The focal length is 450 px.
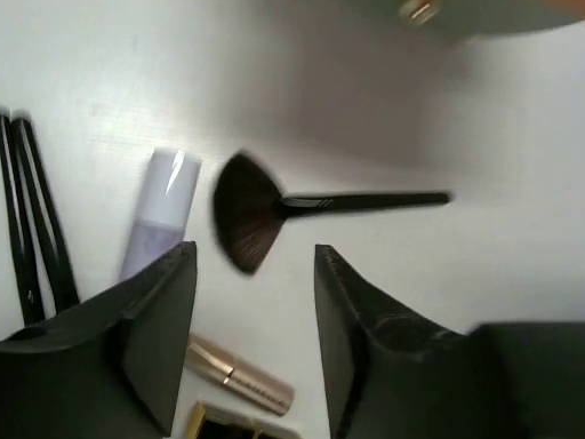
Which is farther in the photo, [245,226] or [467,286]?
[467,286]

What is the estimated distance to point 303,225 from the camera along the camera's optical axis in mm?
319

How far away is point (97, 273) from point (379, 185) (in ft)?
0.681

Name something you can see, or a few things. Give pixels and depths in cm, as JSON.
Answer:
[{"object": "white tube", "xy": [161, 212], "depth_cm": 26.0}]

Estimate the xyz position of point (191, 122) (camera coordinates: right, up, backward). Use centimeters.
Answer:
(-6.7, 6.4, -29.2)

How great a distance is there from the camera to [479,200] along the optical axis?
1.235 feet

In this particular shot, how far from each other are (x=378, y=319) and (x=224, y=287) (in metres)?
0.224

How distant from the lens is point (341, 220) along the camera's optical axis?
330mm

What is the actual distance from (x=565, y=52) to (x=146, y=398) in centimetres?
47.1

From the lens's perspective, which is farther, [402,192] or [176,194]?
[402,192]

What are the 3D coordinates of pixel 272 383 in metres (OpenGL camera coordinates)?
(-0.013, -0.107, -0.295)

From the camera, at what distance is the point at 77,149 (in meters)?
0.267

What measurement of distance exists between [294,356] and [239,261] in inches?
3.07

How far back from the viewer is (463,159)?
37.2cm

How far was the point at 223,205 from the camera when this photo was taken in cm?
28.9

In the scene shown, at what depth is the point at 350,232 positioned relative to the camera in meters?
0.333

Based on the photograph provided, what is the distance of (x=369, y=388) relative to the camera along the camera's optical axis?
0.228ft

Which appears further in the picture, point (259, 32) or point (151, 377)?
point (259, 32)
